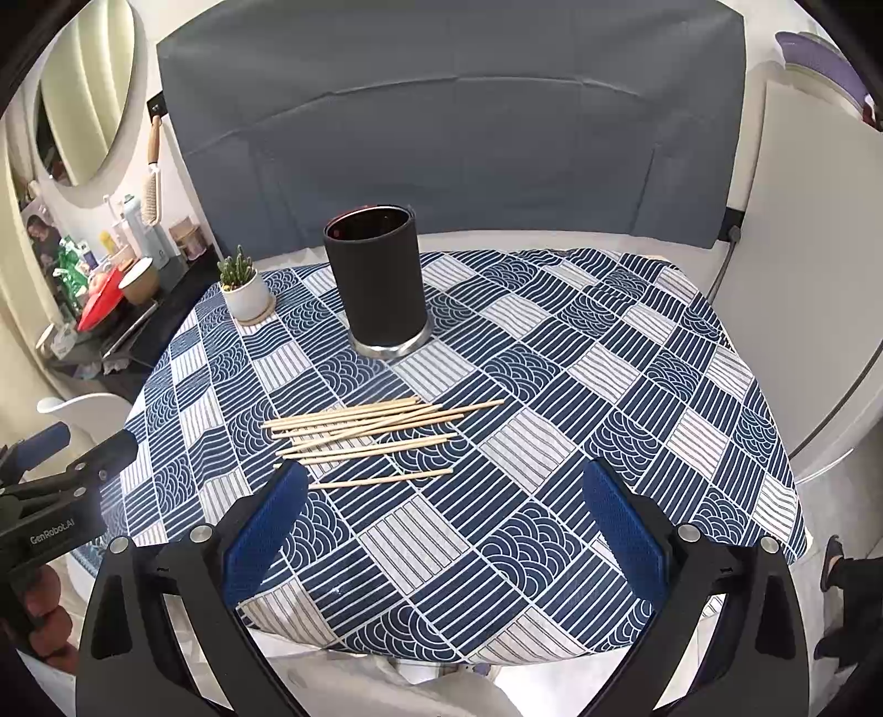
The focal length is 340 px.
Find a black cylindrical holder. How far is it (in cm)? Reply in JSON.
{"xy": [372, 250], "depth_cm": 32.6}
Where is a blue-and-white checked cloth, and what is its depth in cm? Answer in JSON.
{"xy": [605, 354], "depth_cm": 40.0}
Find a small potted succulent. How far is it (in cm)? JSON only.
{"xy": [246, 294], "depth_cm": 47.1}
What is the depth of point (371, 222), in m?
0.392
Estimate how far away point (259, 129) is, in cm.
45.2
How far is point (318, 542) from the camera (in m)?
0.275
